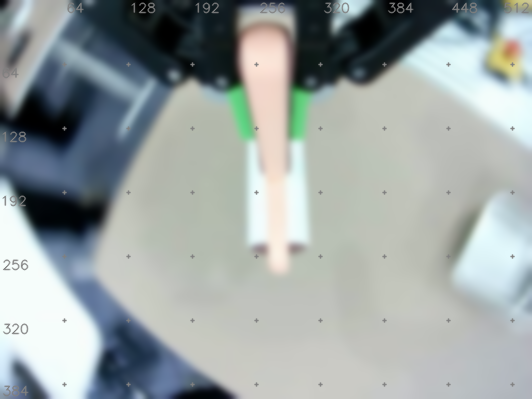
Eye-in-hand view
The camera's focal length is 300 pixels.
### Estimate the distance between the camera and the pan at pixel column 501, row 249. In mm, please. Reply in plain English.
331 millimeters.

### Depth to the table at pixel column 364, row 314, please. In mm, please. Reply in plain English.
It's roughly 380 millimeters from the lens.

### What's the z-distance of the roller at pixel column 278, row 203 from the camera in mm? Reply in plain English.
It's roughly 173 millimeters from the lens.

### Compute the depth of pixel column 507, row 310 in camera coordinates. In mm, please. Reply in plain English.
About 317 millimeters from the camera.

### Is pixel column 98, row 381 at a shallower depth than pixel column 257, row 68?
no

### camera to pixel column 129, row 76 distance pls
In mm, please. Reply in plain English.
Somewhere near 1549 millimeters.

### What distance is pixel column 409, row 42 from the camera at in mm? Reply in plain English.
I'd estimate 80 millimeters.

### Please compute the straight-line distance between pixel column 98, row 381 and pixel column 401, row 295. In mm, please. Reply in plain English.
Just about 1617 millimeters.

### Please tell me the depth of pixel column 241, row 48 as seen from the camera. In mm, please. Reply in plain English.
Approximately 92 millimeters.

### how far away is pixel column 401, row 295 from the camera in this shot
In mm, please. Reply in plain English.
It's 369 millimeters away.

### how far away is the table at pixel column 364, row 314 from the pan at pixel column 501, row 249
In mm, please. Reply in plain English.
About 224 millimeters apart.

